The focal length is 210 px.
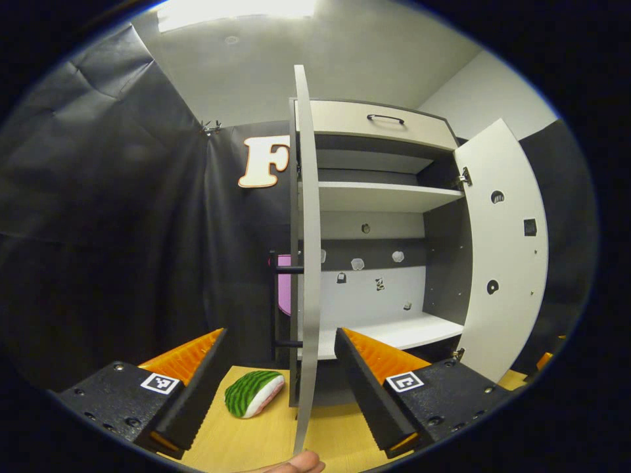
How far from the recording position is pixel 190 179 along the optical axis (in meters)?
0.695

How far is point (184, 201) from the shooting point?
0.654 metres

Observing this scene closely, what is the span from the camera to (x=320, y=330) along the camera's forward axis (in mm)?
608

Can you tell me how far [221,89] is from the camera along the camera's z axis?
1301mm

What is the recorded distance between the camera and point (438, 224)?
0.650 meters

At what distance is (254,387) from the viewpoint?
1.623 feet

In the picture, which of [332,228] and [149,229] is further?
[332,228]

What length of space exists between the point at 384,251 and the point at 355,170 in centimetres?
34.4

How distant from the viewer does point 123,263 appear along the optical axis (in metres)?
0.338

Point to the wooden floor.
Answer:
[256, 440]

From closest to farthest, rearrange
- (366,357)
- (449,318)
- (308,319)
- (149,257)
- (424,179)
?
(366,357) → (308,319) → (149,257) → (449,318) → (424,179)

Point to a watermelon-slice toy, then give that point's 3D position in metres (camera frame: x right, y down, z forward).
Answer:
(255,393), at (-0.159, 0.559, 0.460)

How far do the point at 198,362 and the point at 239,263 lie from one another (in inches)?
30.33

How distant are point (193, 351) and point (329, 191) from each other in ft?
1.448

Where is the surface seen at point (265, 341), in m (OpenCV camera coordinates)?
(-0.204, 0.529, 0.800)

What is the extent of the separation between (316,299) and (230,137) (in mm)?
1005

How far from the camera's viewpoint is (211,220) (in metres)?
0.808

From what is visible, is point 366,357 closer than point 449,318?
Yes

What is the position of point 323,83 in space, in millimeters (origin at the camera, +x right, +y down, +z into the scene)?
(154, -1639, 1499)
